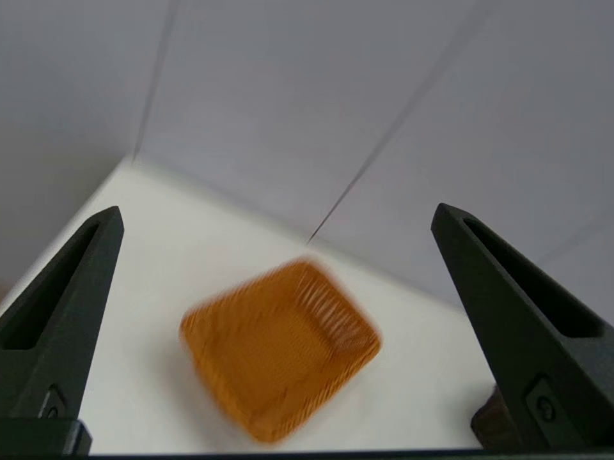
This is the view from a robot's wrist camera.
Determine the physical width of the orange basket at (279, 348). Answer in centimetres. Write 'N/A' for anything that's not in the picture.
20.3 cm
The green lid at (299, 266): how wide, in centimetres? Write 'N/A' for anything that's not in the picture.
N/A
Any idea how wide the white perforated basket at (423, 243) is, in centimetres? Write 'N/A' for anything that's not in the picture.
N/A
